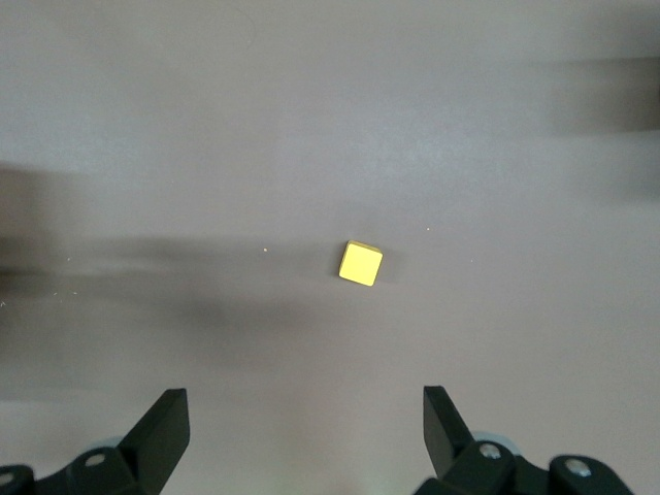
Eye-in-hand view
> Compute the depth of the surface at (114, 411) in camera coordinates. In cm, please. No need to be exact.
Roughly 66 cm from the viewpoint.
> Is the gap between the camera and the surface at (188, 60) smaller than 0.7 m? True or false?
true
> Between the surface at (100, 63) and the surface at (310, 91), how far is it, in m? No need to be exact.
They're about 0.31 m apart.
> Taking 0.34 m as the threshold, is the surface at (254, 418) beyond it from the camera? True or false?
true
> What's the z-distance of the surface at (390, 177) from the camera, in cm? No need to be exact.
Roughly 59 cm from the viewpoint.
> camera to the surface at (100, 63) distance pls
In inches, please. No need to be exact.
It's 23 in away.
